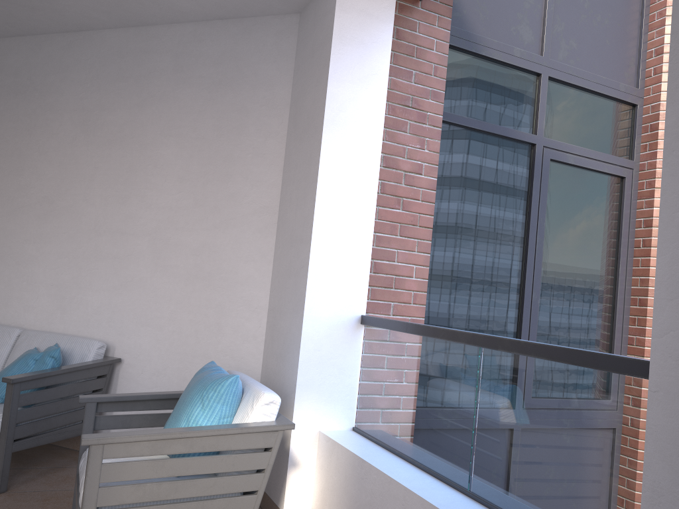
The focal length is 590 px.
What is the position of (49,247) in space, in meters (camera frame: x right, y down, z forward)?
(-2.04, -0.05, 4.14)

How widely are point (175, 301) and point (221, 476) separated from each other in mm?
1643

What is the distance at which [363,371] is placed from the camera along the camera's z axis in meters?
3.06

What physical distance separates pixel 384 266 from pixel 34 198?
8.89ft

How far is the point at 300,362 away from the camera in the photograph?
2.96 meters

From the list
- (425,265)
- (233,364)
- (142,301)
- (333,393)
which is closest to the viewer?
(333,393)

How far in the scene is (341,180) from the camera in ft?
10.1

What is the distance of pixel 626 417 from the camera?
5.34 ft

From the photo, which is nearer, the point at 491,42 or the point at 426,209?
the point at 426,209

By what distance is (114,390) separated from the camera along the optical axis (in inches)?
151

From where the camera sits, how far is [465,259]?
377 centimetres

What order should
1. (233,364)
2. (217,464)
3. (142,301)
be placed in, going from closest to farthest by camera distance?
(217,464)
(233,364)
(142,301)

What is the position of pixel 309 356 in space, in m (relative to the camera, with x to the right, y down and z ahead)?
(-0.15, 0.52, 2.98)

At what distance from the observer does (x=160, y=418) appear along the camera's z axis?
115 inches

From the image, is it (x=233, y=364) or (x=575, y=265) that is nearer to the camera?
(x=233, y=364)

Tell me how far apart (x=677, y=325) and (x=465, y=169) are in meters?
2.72

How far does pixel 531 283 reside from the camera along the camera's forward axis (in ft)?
13.0

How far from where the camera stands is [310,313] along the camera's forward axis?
9.81 ft

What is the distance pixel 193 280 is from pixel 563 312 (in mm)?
2534

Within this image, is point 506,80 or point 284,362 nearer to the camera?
point 284,362

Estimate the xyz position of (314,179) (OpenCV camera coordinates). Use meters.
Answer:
(-0.13, -0.39, 3.06)

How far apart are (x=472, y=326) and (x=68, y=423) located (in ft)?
8.26

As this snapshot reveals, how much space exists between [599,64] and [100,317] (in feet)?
13.0
